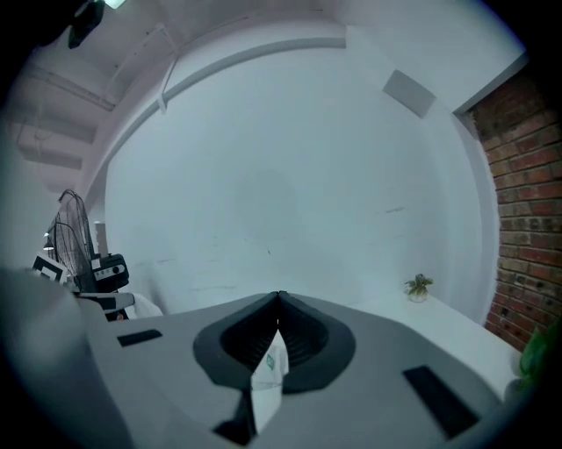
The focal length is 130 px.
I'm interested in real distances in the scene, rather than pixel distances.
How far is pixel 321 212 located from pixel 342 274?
21.6 centimetres

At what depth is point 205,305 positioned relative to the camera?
487 mm

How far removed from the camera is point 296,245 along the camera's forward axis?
429mm

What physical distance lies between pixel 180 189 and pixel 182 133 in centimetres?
30.7

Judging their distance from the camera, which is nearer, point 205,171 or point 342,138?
point 342,138

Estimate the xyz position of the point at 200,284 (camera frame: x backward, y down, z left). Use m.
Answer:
(-0.487, 0.243, 0.336)

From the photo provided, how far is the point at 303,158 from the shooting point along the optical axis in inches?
16.51

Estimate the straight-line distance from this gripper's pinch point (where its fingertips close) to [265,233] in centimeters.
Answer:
34.0

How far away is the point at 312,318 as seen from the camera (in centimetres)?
6.8

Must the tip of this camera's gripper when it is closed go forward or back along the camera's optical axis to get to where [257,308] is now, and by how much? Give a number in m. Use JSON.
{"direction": "back", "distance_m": 0.024}

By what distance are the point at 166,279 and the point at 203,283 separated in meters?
0.255

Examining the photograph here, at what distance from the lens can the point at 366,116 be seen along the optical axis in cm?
37.7

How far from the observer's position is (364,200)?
0.393 metres

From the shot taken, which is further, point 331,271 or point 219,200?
point 219,200

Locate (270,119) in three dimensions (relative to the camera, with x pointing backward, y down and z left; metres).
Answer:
(-0.433, -0.416, 0.041)

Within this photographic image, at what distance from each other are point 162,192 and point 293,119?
677 millimetres

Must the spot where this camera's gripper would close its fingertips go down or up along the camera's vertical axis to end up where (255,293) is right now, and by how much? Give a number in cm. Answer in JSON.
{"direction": "down", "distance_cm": 18.8}

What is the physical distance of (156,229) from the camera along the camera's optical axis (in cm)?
52.2

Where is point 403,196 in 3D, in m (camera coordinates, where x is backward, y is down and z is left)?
(-0.370, -0.108, -0.438)

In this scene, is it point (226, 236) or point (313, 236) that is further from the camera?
point (226, 236)

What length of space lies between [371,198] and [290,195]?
27.6 centimetres

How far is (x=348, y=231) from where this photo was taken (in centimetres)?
40.4

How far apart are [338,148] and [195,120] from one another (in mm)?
670

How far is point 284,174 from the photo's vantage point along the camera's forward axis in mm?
430

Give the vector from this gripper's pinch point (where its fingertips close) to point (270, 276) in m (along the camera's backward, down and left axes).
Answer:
(-0.337, 0.119, 0.030)
